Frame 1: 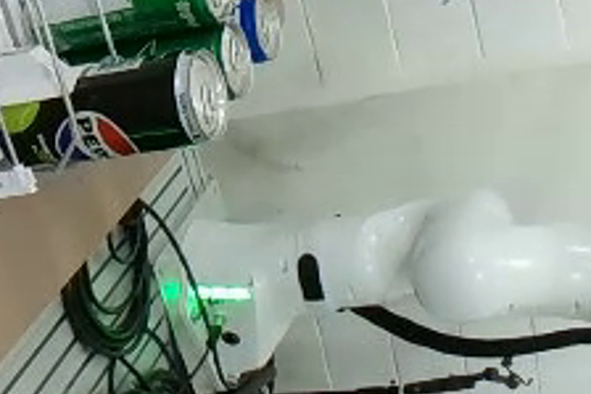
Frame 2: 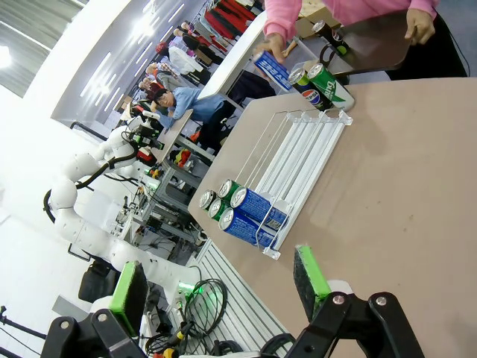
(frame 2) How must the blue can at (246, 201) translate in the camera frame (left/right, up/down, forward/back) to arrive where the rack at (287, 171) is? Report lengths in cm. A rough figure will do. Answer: 11 cm to the right, 7 cm up, 16 cm forward
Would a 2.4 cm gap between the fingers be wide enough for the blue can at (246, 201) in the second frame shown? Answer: No
